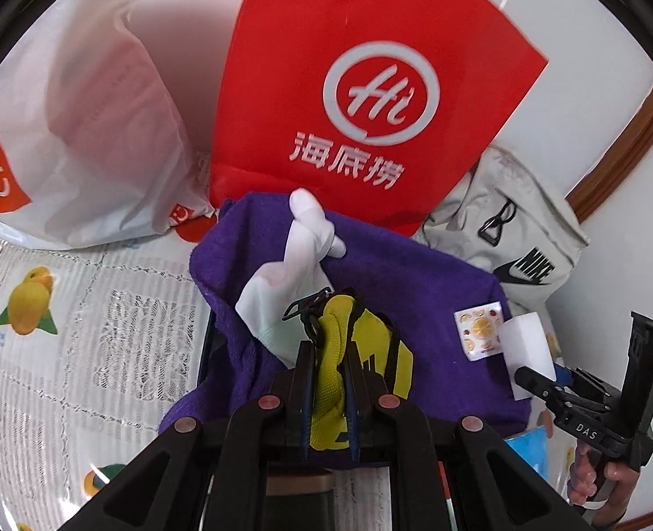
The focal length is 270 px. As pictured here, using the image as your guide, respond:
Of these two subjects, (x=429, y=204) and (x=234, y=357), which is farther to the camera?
(x=429, y=204)

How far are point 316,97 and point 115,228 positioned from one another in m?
0.179

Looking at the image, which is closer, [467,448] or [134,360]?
[467,448]

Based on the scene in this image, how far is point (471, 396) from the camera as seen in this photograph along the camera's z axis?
0.235 meters

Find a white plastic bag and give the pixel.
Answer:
(88,119)

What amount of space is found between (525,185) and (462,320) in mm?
191

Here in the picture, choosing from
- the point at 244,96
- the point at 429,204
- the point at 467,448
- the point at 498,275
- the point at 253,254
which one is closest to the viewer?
the point at 467,448

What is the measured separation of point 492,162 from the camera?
10.50 inches

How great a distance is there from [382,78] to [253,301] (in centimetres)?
17.4

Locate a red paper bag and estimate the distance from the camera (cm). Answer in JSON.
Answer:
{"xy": [366, 83], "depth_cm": 15.7}

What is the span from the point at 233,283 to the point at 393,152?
6.38 inches

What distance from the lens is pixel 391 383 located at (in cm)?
13.3

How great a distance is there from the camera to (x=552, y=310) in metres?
0.508

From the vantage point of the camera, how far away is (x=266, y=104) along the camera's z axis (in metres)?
0.170

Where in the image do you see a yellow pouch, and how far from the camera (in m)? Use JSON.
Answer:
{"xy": [372, 335], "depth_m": 0.138}

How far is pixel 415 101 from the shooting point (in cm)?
16.6

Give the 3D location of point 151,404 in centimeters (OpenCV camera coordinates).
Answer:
(-12.1, 9.4, 14.0)

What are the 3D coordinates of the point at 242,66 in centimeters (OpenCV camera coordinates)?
(-5.7, -13.8, 14.3)

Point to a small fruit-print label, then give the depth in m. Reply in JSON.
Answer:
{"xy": [479, 331], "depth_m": 0.278}

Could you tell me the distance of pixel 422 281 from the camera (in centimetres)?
29.5

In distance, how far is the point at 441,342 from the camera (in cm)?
26.1

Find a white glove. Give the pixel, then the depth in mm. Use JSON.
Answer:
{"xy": [296, 261], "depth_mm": 182}
